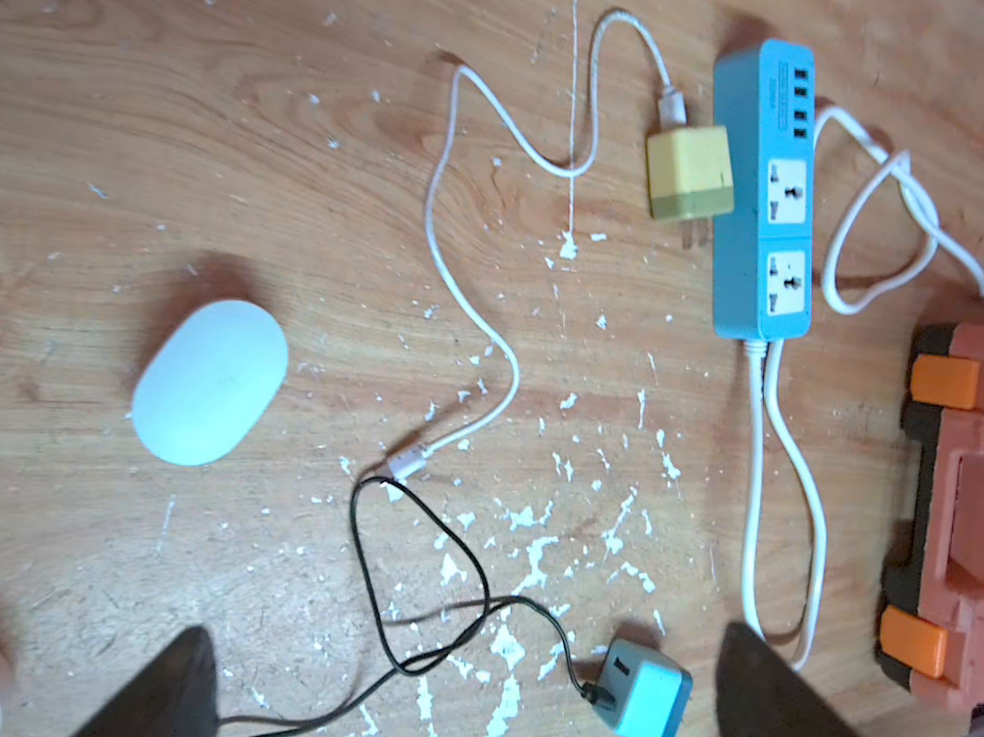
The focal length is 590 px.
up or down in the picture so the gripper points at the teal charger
down

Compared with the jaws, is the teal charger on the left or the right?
right

